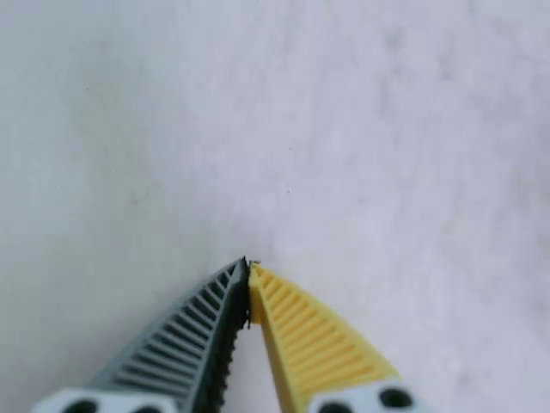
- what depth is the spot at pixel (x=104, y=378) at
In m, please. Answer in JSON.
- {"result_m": 0.08}
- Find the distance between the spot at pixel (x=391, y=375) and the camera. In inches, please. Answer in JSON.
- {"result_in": 3}
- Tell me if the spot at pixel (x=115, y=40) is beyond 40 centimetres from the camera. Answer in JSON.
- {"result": false}
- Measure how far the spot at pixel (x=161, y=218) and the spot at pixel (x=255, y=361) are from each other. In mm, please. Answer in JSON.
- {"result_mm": 68}
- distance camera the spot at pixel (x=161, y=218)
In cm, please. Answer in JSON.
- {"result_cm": 16}
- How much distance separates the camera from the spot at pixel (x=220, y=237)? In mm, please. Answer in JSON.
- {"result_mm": 155}
